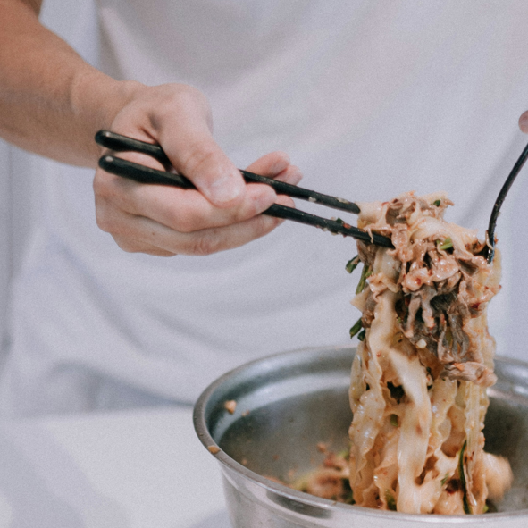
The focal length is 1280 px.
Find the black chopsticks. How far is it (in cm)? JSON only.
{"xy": [187, 183], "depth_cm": 72.6}
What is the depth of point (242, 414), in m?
0.831
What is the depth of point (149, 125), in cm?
75.9
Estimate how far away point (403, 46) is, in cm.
101.8
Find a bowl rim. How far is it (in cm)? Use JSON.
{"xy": [411, 516], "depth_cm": 65.0}
